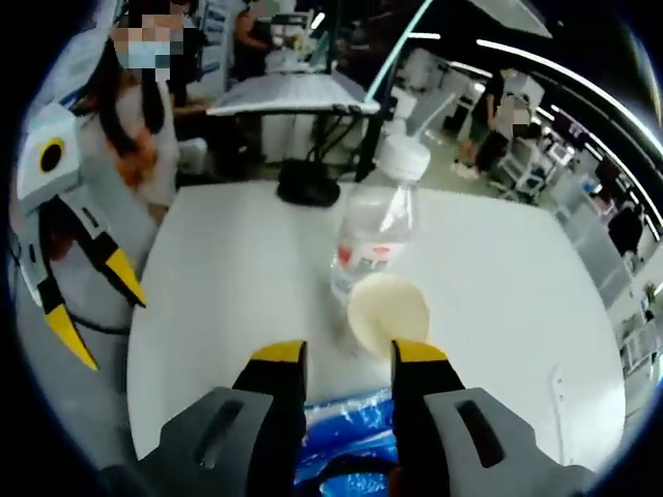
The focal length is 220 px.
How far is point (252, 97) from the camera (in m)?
0.268
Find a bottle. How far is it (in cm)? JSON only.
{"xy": [380, 220], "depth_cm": 15.0}
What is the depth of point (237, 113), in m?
0.252
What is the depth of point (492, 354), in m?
0.214
